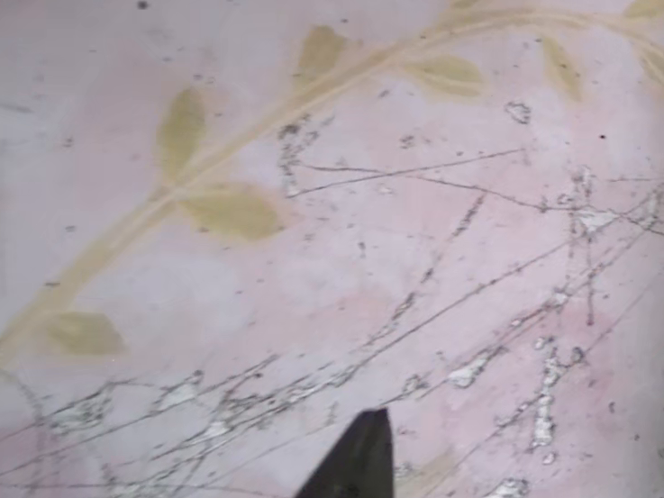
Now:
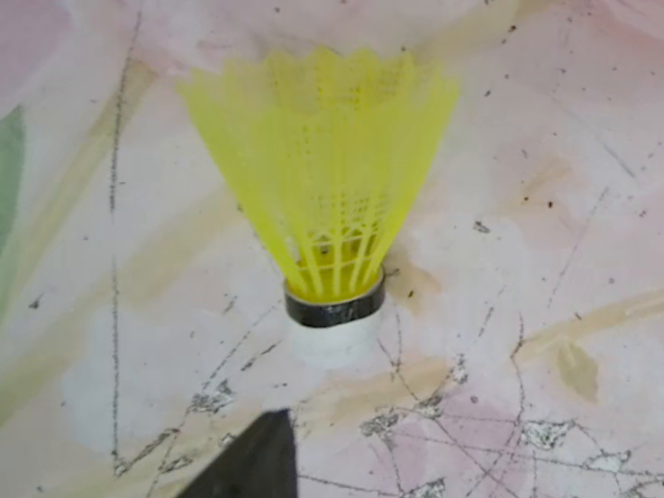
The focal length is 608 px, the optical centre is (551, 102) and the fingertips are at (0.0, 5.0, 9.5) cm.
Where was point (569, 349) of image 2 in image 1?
[60, 320]
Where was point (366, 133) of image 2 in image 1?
out of view
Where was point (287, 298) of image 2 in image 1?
out of view
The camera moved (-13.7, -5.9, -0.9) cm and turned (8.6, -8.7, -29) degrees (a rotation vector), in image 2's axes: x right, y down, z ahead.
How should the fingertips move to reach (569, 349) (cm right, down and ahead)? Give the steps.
Same point in image 1: (60, 320)
Lens distortion: small
Corrected for the turn = (60, 320) rotated by (-8.6, 8.7, 29) degrees = (122, 164)
Parallax in x = 122 - 569 = -447 px
Pixels from centre = 122 - 551 = -429 px
Depth = (focal length · move right - pixels from centre · move ahead) / parallax = (608 · (-13.7) - (-429) · (-0.9)) / (-447) = (-8329.6 - 386.1) / (-447) = -8715.7 / (-447) = 19.5 cm
Right of the camera ≈ 0.6 cm
Down from the camera ≈ 7.4 cm
From the fingertips = (right, down, depth) - fingertips = (0.6, 7.4, 19.5) - (0.0, 5.0, 9.5) = (0.6, 2.4, 10.0) cm
If I closed now, would that point be between the fingertips? no
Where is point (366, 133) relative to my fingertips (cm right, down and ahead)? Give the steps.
Same point in image 1: out of view, so can't triangulate
Depth ≈ 18.0 cm
Right of the camera = (x - centre x) · depth / focal length = (366 - 551) · 18.0 / 608 = -5.5 cm
Down from the camera = (y - centre y) · depth / focal length = (133 - 102) · 18.0 / 608 = 0.9 cm
From the fingertips = (right, down, depth) - fingertips = (-5.5, 0.9, 18.0) - (0.0, 5.0, 9.5) = (-5.5, -4.1, 8.5) cm
If I closed now, would that point be between the fingertips? no
